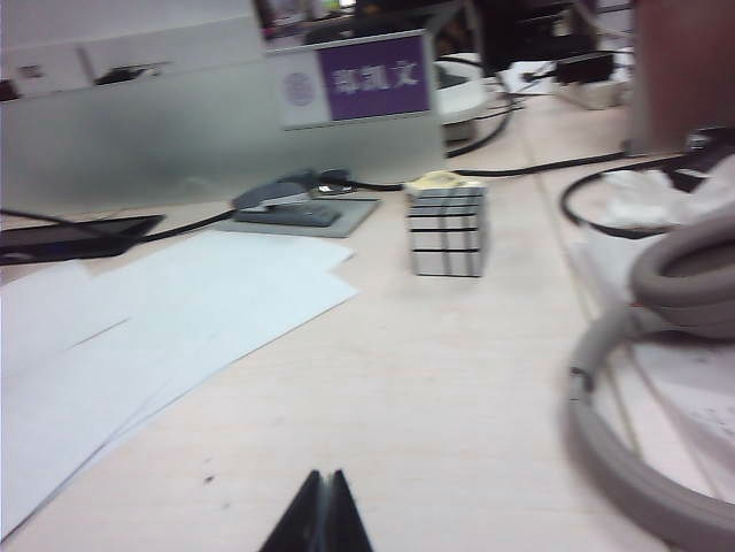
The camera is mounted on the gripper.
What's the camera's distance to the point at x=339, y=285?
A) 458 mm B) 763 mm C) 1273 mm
A
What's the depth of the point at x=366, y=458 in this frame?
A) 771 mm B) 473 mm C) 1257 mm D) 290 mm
D
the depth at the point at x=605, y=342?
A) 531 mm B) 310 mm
B
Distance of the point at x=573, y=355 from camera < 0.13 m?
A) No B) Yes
A
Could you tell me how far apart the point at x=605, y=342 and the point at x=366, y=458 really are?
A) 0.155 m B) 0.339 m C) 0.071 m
A
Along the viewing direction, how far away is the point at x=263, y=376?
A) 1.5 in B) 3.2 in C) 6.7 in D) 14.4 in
D
